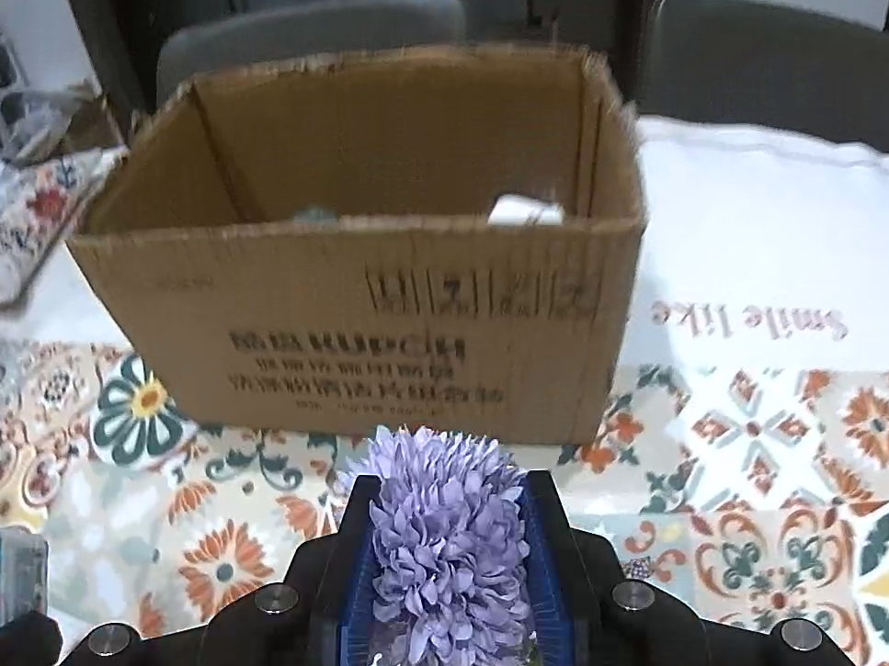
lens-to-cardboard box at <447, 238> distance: 17.7 cm
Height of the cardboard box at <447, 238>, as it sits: 15.0 cm
